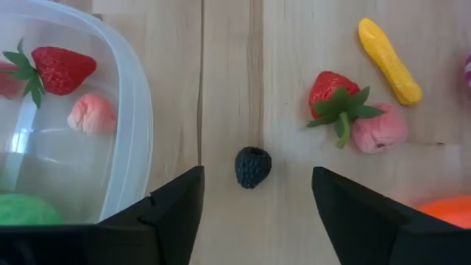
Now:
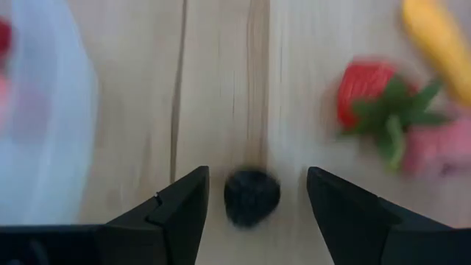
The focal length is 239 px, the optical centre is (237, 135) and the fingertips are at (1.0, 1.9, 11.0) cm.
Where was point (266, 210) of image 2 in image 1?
[262, 175]
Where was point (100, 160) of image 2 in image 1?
[151, 146]
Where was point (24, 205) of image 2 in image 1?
[107, 177]
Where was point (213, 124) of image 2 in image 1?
[225, 119]
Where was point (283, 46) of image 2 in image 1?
[274, 62]
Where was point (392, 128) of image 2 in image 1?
[343, 121]
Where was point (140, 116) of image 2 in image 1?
[175, 114]
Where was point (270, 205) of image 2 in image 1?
[265, 172]
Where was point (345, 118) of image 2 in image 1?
[313, 115]
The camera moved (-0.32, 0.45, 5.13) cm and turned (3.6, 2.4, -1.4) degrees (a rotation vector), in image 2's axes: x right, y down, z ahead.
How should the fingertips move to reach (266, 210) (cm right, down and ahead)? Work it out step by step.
In image 1: (262, 175)
Lens distortion: small
Without the rotation = (262, 175) rotated by (-3.6, -2.4, 1.4) degrees = (251, 191)
Shift in y = 191 - 210 = -19 px
Pixels from centre = 191 - 135 = 56 px
Depth = (focal length * move down - pixels from centre * move ahead) / shift = (239 * 0.45 - 56 * 5.13) / (-19) = (107.55 - 287.28) / (-19) = -179.73 / (-19) = 9.5 cm
Right of the camera = (x - centre x) * depth / focal length = (266 - 237) * 9.5 / 239 = 1.2 cm
Down from the camera = (y - centre y) * depth / focal length = (210 - 135) * 9.5 / 239 = 3.0 cm
Offset = (right, down, depth) - fingertips = (1.2, 3.0, 9.5) - (1.0, 1.9, 11.0) = (0.2, 1.1, -1.5) cm
Between the fingers? yes
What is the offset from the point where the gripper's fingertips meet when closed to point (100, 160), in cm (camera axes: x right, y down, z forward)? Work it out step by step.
In image 1: (151, 146)
Lens distortion: small
Without the rotation = (151, 146) rotated by (-3.6, -2.4, 1.4) degrees = (139, 159)
Shift in x = 139 - 100 = 39 px
Pixels from centre = 139 - 237 = -98 px
Depth = (focal length * move right - pixels from centre * move ahead) / shift = (239 * (-0.32) - (-98) * 5.13) / 39 = (-76.48 - (-502.74)) / 39 = 426.26 / 39 = 10.9 cm
Right of the camera = (x - centre x) * depth / focal length = (100 - 237) * 10.9 / 239 = -6.2 cm
Down from the camera = (y - centre y) * depth / focal length = (160 - 135) * 10.9 / 239 = 1.1 cm
Offset = (right, down, depth) - fingertips = (-6.2, 1.1, 10.9) - (1.0, 1.9, 11.0) = (-7.2, -0.8, -0.1) cm
Between the fingers? no
